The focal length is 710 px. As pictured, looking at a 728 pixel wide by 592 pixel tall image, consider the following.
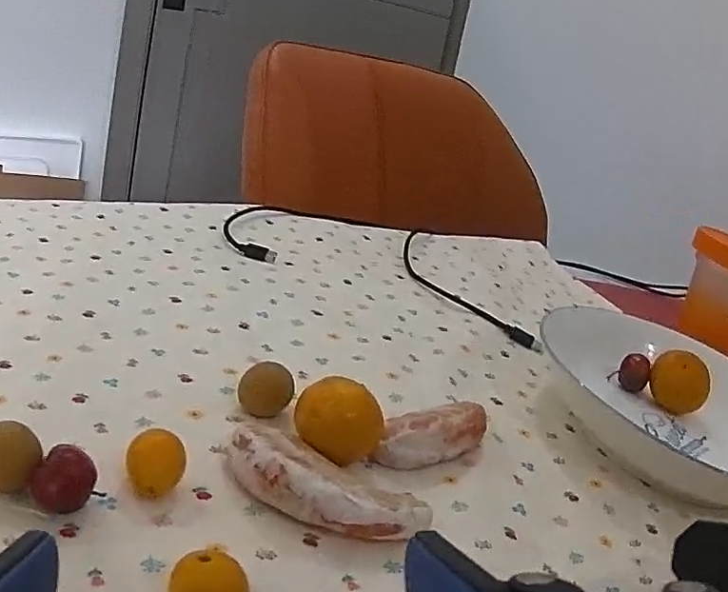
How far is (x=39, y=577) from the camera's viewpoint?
4.38 inches

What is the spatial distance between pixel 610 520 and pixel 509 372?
0.143 meters

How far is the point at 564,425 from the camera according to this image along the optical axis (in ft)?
1.299

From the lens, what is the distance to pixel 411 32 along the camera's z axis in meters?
1.840

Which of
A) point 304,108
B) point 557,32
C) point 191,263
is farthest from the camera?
point 557,32

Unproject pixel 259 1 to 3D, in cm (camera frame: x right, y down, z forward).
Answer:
(-23.6, -74.3, 166.1)

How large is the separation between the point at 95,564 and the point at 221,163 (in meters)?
1.661

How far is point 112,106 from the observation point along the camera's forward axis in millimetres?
1624

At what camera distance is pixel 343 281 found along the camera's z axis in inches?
20.40

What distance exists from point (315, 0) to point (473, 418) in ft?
5.284

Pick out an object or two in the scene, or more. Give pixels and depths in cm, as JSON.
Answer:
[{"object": "small orange", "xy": [208, 590], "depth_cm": 19.3}]

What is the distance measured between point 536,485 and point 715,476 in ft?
0.306

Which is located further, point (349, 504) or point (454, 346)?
point (454, 346)

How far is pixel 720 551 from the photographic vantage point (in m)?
0.160

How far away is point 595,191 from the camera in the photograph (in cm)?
141.4

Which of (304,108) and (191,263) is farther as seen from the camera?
(304,108)

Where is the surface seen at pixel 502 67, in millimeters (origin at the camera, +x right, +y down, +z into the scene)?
(365, -579, 1717)

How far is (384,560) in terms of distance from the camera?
0.254 metres
